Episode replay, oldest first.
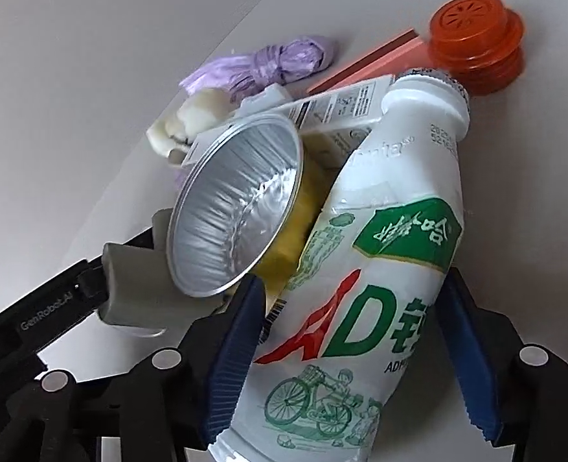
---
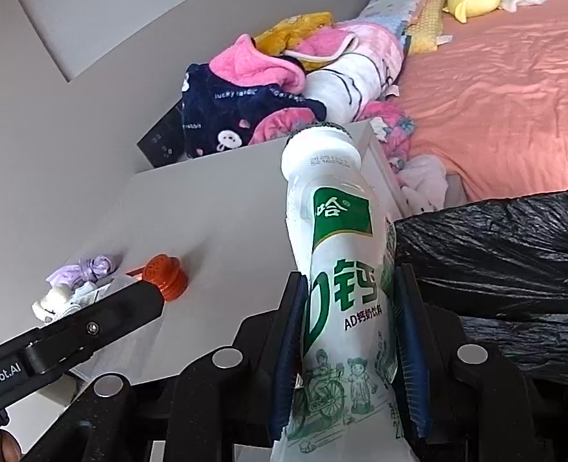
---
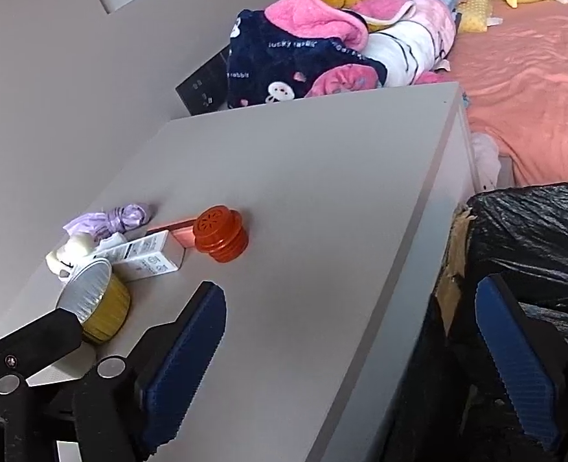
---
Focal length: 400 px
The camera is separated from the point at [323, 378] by 213 mm.
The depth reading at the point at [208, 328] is 107 mm.
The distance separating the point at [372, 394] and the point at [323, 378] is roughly 40 mm.
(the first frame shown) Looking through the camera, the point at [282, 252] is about 135 mm away.
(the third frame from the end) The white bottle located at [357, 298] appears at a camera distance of 95 mm.
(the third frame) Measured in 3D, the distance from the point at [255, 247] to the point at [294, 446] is 164 mm.
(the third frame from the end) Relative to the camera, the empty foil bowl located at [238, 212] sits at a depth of 171 mm.
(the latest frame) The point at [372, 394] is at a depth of 229 mm.
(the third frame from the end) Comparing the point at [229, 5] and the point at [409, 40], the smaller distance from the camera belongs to the point at [409, 40].
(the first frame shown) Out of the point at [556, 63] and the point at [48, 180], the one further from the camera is the point at [48, 180].
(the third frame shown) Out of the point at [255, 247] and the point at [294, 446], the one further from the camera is the point at [255, 247].
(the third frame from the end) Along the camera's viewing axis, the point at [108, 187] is 417 mm out.
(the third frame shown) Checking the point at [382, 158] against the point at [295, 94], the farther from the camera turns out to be the point at [295, 94].
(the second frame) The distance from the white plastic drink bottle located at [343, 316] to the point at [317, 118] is 607 mm.
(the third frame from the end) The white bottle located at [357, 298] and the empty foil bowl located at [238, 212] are 88 mm apart.
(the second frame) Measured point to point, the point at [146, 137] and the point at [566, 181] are 833 mm apart.
